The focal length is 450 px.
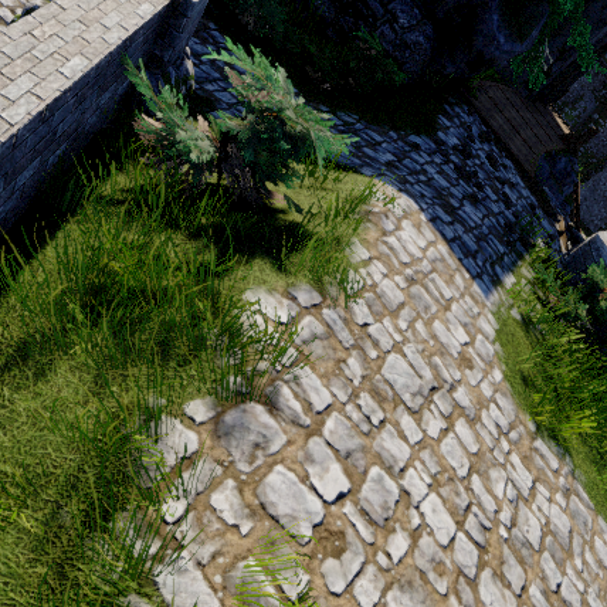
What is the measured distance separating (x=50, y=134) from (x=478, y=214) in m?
6.42

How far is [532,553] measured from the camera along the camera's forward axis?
12.0 ft

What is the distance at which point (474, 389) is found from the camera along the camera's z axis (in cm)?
455

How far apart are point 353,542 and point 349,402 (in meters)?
0.99

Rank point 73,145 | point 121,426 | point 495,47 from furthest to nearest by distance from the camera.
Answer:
point 495,47
point 73,145
point 121,426

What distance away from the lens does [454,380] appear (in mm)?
4370

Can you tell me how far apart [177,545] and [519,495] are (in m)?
3.27

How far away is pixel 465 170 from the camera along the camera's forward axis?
28.6 ft

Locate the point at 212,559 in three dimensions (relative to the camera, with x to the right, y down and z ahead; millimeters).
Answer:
(-463, 1305, 2195)

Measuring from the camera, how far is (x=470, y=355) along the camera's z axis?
191 inches

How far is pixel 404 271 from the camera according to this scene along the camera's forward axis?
4.95 metres

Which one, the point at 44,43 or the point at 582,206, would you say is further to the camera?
the point at 582,206

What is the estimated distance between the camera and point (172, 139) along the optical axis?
4166 millimetres

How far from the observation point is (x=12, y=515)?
2.11m

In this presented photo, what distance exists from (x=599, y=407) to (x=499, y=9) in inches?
330

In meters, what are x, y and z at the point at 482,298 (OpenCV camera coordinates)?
(2.35, -0.03, 5.91)

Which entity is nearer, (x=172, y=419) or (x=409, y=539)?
(x=172, y=419)

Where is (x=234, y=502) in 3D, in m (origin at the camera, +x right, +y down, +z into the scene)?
(-0.38, 1.11, 2.43)

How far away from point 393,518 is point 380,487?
0.22 m

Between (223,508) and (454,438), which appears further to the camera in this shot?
(454,438)

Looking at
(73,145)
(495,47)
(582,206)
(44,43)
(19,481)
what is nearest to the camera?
(19,481)

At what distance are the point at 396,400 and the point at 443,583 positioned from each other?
1350 mm

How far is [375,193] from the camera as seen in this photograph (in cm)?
537
